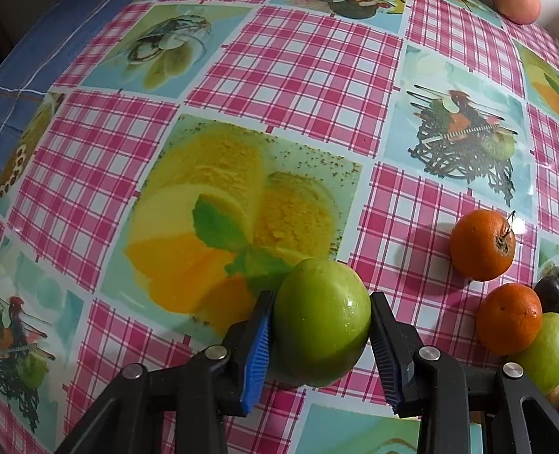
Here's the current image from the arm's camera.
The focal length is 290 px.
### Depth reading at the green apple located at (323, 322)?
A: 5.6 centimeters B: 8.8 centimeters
B

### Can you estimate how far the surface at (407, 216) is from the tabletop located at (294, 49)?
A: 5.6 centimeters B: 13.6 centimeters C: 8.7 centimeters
B

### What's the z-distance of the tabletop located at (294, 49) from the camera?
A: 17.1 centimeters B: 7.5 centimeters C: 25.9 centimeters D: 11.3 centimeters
A

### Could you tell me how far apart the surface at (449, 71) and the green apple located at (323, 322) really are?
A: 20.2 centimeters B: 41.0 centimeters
A

